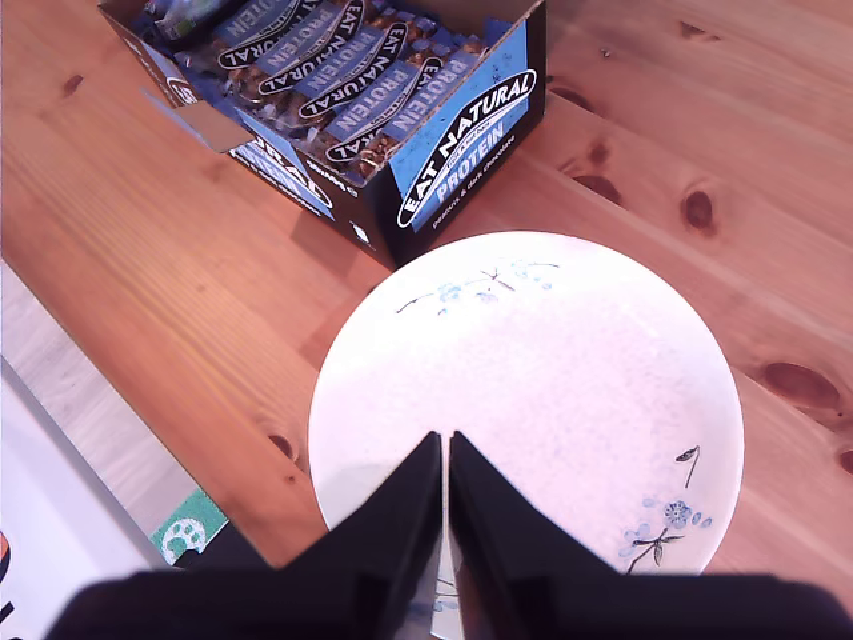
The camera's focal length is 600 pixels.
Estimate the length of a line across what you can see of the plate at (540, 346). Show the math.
True size ~ 19.0 cm
Edges: (326, 362), (741, 426)
Size in pixels = sqrt((741 - 326)**2 + (426 - 362)**2) = 420 px
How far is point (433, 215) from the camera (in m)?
0.341
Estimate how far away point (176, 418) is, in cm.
34.4
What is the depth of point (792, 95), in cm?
36.3
